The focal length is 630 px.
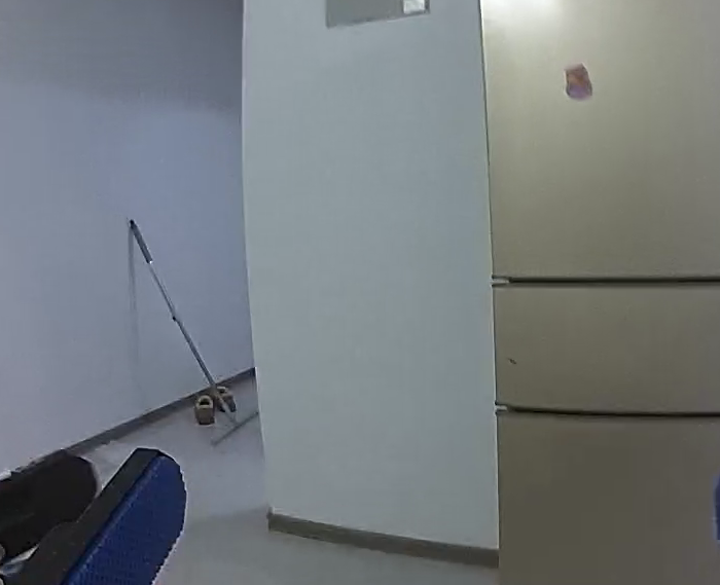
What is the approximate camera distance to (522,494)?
1.173 metres

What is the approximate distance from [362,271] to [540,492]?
88.2 centimetres

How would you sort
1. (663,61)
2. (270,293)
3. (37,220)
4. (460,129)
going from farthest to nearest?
(37,220) → (270,293) → (460,129) → (663,61)

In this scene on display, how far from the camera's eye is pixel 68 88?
2621mm

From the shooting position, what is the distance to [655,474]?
1046mm

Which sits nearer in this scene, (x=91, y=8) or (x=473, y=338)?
(x=473, y=338)

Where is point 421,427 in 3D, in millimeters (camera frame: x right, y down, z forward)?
(175, 397, 1827)

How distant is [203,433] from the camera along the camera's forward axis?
3081 millimetres

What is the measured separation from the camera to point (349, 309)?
187.1cm

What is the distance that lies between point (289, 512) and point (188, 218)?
1.849 meters

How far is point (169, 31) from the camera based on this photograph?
3119mm

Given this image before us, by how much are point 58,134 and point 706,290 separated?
2.676m

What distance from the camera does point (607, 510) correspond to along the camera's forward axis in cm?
109.7

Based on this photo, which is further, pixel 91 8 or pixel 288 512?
pixel 91 8

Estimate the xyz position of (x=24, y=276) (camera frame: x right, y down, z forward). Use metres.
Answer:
(-1.489, -0.060, 2.507)

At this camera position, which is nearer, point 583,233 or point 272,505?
point 583,233

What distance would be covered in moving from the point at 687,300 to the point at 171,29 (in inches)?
119.98

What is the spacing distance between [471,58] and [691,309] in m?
0.947

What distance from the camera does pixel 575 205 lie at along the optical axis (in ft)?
3.445

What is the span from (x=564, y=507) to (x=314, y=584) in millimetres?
934

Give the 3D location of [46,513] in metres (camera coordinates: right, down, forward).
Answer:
(-0.073, 0.050, 0.126)

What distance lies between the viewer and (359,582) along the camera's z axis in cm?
175.8

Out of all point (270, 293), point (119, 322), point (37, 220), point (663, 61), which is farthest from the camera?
point (119, 322)
